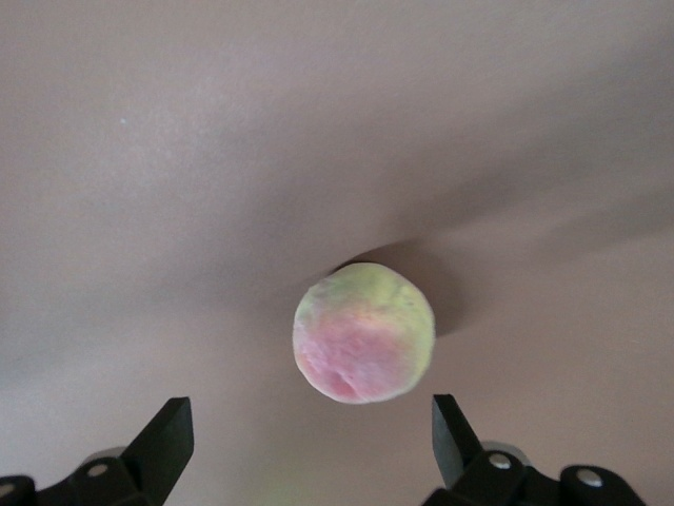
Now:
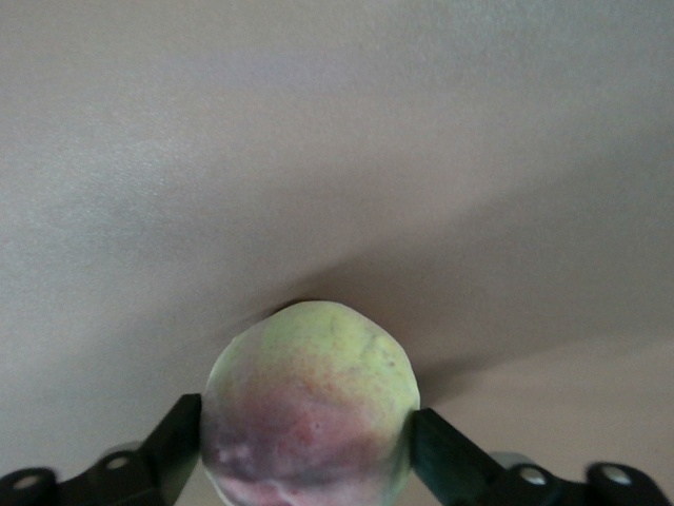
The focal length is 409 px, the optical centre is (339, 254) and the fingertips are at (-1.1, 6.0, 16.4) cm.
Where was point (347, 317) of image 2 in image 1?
[381, 274]
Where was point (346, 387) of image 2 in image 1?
[379, 318]
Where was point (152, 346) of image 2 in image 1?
[252, 292]
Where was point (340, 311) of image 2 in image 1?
[377, 270]
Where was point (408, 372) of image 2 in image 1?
[422, 308]
